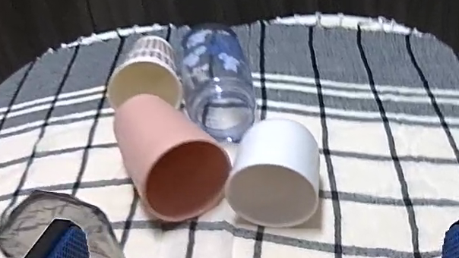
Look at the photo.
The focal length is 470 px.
Query: If the pink cup located at 158,140 is to end up where the white cup located at 276,170 is now, must it go right or left in the camera view?
Result: right
Query: If the white cup located at 276,170 shifted slightly left in the frame, would the horizontal distance between the white cup located at 276,170 and the pink cup located at 158,140 shrink?
Result: yes
